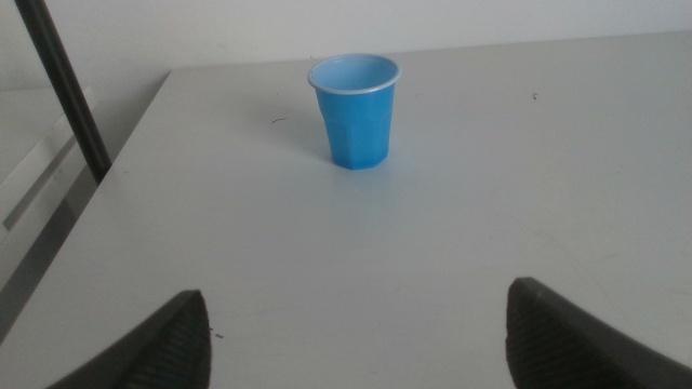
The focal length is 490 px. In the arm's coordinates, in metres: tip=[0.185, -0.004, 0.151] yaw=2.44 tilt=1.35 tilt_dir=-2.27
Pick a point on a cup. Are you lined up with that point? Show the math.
Cup: pixel (356, 111)
Going straight down, the gripper lands: below the image
Error right in the image ≈ 0.004 m
Error up in the image ≈ 0.254 m
Image right, in the arm's axes = (cos(yaw), sin(yaw)) = (cos(2.44), sin(2.44)) = (-0.764, 0.645)
Image up, in the arm's axes = (-sin(yaw), cos(yaw)) = (-0.645, -0.764)
Move = error right · image right + error up · image up = 0.004 · (-0.764, 0.645) + 0.254 · (-0.645, -0.764) = (-0.167, -0.191) m
New position = tip + move = (0.185, -0.004) + (-0.167, -0.191) = (0.018, -0.195) m
Distance to move = √((-0.167)² + (-0.191)²) = 0.254 m
Lined up (within 0.02 m)? 0.254 ≥ 0.02, so no
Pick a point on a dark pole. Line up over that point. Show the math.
Dark pole: pixel (65, 91)
Going straight down, the gripper lands: below the image
Error right in the image ≈ -0.233 m
Error up in the image ≈ 0.306 m
Image right, in the arm's axes = (cos(yaw), sin(yaw)) = (cos(2.44), sin(2.44)) = (-0.764, 0.645)
Image up, in the arm's axes = (-sin(yaw), cos(yaw)) = (-0.645, -0.764)
Move = error right · image right + error up · image up = -0.233 · (-0.764, 0.645) + 0.306 · (-0.645, -0.764) = (-0.019, -0.384) m
New position = tip + move = (0.185, -0.004) + (-0.019, -0.384) = (0.166, -0.388) m
Distance to move = √((-0.019)² + (-0.384)²) = 0.384 m
Already lined up (within 0.02 m)? 0.384 ≥ 0.02, so no
